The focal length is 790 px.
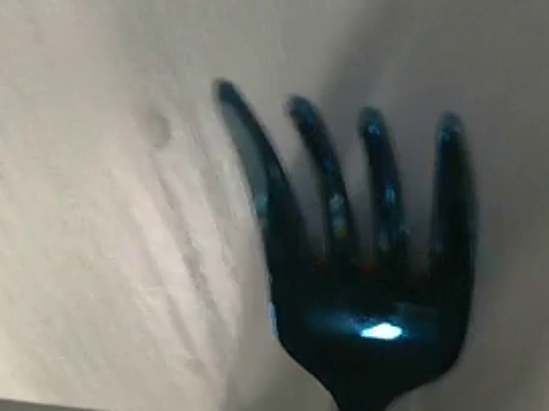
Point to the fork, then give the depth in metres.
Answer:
[356,272], 0.084 metres

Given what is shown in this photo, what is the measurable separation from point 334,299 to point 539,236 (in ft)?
0.077

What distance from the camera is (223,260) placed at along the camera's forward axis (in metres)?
0.089

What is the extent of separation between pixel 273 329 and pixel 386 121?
0.117ft

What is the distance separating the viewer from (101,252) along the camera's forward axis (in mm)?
94

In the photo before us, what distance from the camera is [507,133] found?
0.067 meters

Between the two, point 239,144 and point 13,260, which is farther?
point 13,260

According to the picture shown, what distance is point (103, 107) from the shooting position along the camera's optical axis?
0.252 ft

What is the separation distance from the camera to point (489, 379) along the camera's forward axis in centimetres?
9.3

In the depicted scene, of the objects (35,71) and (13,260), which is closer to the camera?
(35,71)

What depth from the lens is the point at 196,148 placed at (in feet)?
0.254

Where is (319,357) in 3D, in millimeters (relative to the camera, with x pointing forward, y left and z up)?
(92, -5, -18)

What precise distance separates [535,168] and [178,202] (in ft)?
0.118

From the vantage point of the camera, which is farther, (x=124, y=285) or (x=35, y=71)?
(x=124, y=285)

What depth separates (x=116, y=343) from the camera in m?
0.107

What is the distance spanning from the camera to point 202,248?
0.088 m

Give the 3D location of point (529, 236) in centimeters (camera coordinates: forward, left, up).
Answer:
(7.5, -2.5, -0.3)

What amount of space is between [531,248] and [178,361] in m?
0.052
